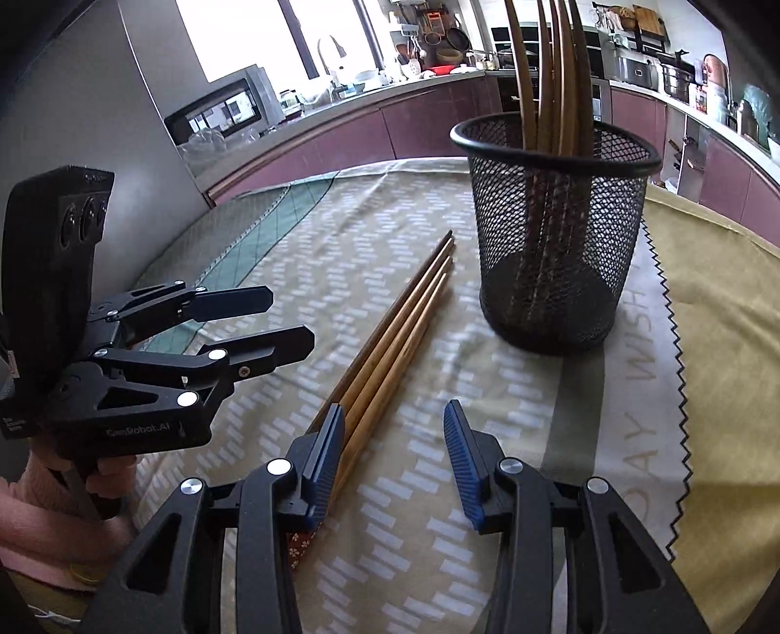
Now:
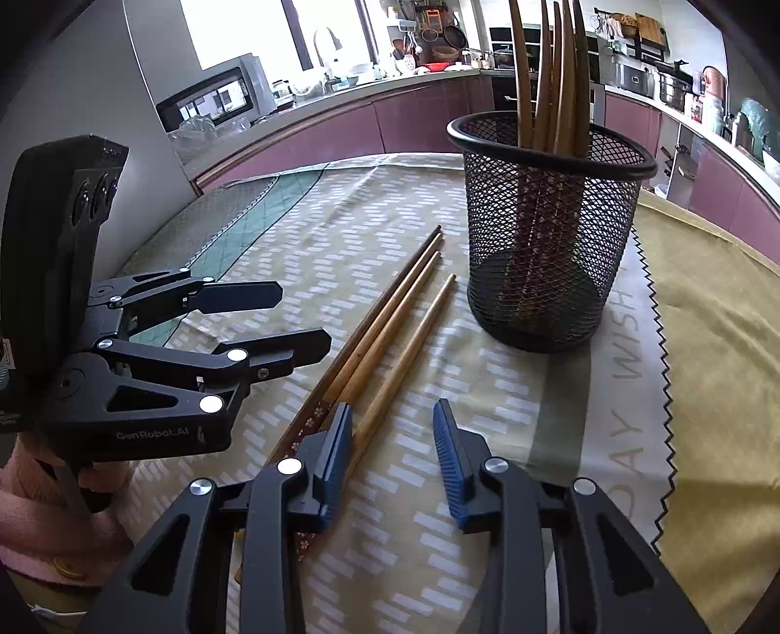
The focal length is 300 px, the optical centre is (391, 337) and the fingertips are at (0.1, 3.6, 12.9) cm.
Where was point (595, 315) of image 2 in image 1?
[608, 315]
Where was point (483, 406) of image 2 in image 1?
[496, 411]
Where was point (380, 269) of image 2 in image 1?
[393, 277]
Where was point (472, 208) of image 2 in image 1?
[479, 213]
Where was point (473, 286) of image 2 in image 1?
[485, 290]
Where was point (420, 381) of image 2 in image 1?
[434, 387]
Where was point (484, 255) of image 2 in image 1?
[495, 259]
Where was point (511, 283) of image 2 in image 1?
[522, 287]
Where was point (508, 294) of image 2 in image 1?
[519, 298]
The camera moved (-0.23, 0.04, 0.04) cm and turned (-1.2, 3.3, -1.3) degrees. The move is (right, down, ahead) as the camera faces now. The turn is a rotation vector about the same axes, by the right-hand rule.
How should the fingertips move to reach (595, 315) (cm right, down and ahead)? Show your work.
Match in image 1: (608, 315)
Lens distortion: too large to triangulate
Depth ≈ 12.2 cm
Right of the camera ≈ 10.0 cm
Down from the camera ≈ -1.1 cm
From the fingertips = (right, down, depth) − fingertips = (10.0, -1.1, 12.2) − (0.1, 3.6, 12.9) = (9.9, -4.7, -0.7) cm
Would the fingertips close on that exact spot? no
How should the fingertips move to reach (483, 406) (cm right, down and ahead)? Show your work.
Match in image 1: (496, 411)
Lens distortion: small
With the camera's turn undone = (496, 411) rotated by (1.2, -3.3, 1.3) degrees = (475, 405)
Disparity in x = 475 − 483 = -8 px, too small to triangulate
Depth ≈ 12.4 cm
Right of the camera ≈ 4.0 cm
Down from the camera ≈ 3.0 cm
From the fingertips = (right, down, depth) − fingertips = (4.0, 3.0, 12.4) − (0.1, 3.6, 12.9) = (3.9, -0.6, -0.5) cm
Would the fingertips close on that exact spot? maybe
